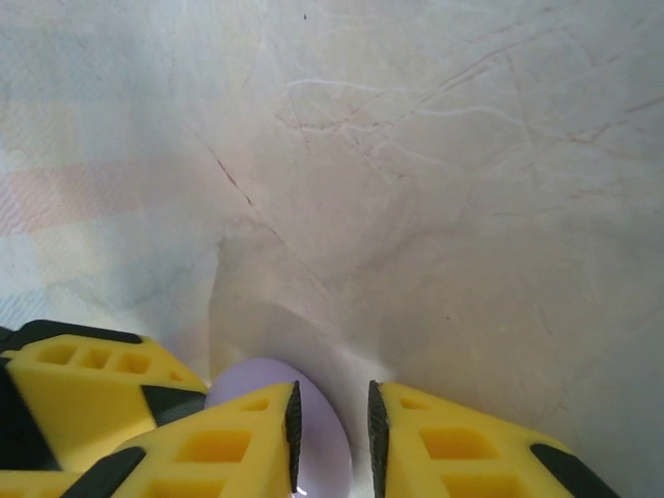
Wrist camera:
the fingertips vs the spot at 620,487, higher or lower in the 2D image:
higher
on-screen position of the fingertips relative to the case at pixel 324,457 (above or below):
above
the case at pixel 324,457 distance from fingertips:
2 cm
